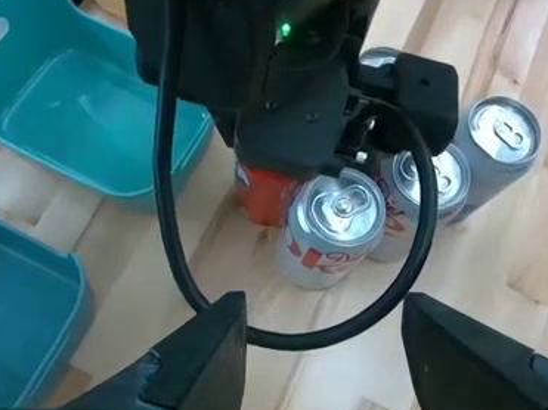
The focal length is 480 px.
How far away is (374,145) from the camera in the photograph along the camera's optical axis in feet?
0.961

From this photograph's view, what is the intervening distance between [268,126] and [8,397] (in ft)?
1.005

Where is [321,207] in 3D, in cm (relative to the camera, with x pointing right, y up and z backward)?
(3.0, -0.2, -30.6)

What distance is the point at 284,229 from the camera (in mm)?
354

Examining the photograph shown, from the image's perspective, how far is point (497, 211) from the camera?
1.469 ft

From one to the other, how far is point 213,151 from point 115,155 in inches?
3.46

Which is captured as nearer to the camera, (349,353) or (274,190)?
(274,190)

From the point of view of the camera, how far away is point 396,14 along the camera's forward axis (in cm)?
52.4

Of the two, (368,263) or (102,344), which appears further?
(368,263)

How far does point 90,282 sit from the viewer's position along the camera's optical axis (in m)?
0.399

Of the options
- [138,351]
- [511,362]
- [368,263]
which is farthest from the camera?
[368,263]

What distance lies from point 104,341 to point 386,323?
23.4 cm

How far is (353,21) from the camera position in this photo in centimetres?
22.4

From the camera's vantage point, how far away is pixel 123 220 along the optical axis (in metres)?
0.420

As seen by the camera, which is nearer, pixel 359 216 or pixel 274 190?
pixel 359 216

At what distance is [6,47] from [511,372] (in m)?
0.470

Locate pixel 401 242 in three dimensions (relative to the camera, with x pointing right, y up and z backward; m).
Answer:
(0.097, -0.029, -0.362)

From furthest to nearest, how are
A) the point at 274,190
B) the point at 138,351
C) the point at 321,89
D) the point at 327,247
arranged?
the point at 138,351
the point at 274,190
the point at 327,247
the point at 321,89

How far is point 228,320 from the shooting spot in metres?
0.087

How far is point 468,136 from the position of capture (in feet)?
1.100

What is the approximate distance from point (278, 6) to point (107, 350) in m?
0.320

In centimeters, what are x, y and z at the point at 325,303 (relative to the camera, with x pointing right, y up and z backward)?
(4.4, -8.4, -40.5)

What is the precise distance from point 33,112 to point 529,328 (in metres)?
0.486
